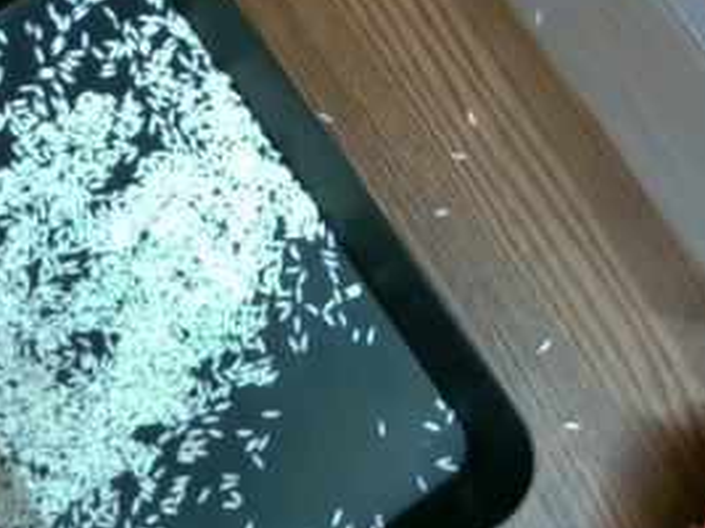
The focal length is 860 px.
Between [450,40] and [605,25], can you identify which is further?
[450,40]

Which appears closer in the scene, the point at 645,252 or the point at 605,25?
the point at 605,25

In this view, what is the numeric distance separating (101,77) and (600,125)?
19.9 cm

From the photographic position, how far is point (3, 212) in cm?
31.1

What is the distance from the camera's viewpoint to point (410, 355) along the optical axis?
1.101 ft

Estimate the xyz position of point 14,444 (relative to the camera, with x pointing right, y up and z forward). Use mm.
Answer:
(-125, -67, 303)

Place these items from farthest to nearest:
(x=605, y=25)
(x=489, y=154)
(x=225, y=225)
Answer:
(x=489, y=154) > (x=225, y=225) > (x=605, y=25)

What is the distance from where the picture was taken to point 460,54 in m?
0.356

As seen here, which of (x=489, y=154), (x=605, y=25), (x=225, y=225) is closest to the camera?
(x=605, y=25)

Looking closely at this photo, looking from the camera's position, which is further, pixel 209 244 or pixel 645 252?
pixel 645 252

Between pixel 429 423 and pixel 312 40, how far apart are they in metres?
0.156

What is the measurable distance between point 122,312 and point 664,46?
0.663ft

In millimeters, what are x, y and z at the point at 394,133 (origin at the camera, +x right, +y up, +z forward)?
(15, 52, 347)

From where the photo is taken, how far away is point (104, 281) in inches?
12.42

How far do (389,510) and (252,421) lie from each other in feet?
0.201

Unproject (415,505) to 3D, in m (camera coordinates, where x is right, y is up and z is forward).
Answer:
(0.023, -0.091, 0.330)

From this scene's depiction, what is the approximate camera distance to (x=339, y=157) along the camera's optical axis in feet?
1.068

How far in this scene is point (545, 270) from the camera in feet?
1.159

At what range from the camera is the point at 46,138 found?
31.7 centimetres

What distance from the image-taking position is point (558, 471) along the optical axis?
1.135 ft

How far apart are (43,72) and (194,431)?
150 millimetres

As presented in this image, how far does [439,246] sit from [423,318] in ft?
0.107

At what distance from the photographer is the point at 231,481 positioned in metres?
0.317
